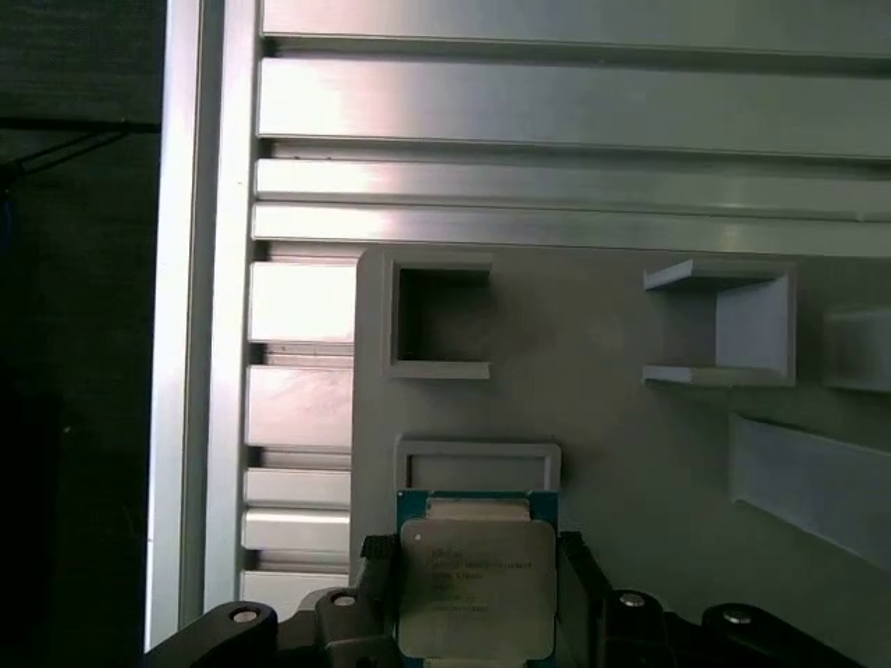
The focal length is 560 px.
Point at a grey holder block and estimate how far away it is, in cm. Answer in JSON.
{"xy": [728, 306], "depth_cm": 19.8}
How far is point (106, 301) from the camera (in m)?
1.070
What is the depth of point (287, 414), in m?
0.213
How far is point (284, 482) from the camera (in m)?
0.214
